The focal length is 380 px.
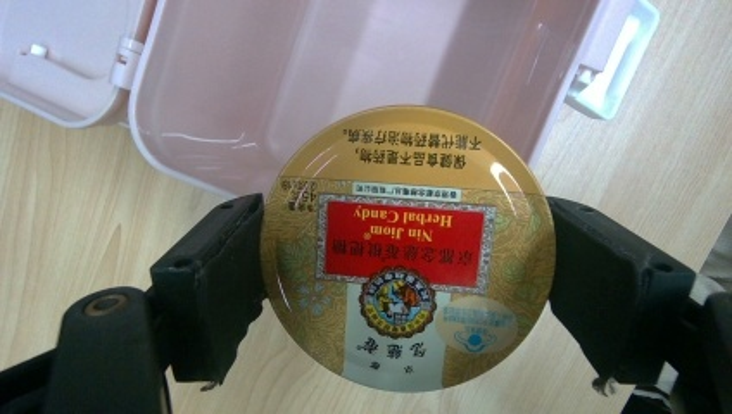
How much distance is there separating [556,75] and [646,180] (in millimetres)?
165

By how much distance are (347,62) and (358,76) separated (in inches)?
0.47

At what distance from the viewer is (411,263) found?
85 millimetres

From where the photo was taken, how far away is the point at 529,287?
86 millimetres

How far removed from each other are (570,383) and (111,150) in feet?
1.279

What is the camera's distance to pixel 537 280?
0.281 ft

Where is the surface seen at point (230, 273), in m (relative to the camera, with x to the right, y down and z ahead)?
(-0.027, 0.013, 0.075)

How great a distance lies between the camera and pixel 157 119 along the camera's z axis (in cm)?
15.8

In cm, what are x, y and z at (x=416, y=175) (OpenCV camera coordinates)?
(1.1, -0.7, 8.3)

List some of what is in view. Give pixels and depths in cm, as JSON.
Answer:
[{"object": "round gold candy tin", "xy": [408, 250], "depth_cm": 8.5}]

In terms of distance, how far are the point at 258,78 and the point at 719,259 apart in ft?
1.226

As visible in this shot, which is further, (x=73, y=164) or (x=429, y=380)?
(x=73, y=164)

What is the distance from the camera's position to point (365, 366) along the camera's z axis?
0.297 ft

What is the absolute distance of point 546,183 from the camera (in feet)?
0.840

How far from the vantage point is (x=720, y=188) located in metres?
0.245

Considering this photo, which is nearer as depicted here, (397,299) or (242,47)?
(397,299)

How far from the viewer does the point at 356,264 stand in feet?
0.284

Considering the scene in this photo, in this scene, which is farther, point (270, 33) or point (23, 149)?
point (23, 149)
